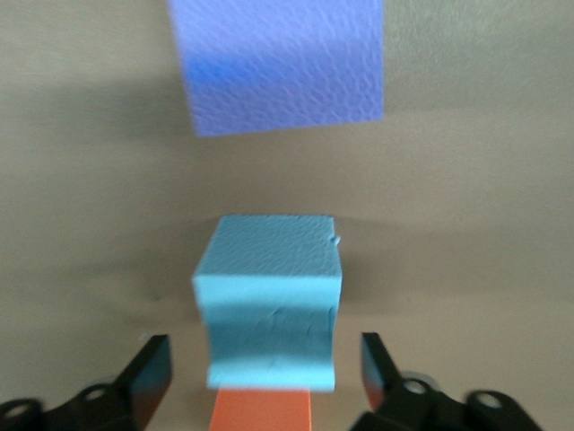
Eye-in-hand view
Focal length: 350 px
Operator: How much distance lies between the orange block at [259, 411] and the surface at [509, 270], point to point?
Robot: 17.9 cm
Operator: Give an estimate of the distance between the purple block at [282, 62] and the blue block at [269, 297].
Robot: 10.4 cm
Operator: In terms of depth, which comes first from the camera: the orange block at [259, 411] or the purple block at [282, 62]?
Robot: the purple block
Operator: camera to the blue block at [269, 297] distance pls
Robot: 14.6 cm
